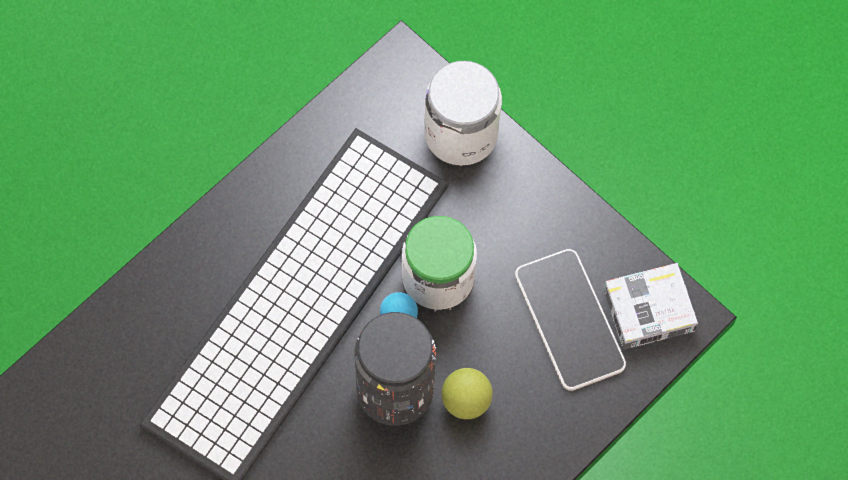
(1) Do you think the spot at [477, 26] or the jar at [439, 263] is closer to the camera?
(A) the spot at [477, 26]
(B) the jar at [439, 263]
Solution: (B)
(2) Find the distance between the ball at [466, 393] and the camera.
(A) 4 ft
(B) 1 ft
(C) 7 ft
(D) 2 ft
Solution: (C)
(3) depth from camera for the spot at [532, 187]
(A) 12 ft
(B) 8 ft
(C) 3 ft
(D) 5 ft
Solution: (B)
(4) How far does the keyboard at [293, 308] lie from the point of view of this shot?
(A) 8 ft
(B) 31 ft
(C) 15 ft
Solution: (A)
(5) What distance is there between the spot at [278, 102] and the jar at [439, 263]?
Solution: 4 ft
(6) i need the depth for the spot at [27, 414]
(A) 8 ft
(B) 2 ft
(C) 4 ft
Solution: (A)
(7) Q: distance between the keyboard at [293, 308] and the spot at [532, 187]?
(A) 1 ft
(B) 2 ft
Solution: (A)
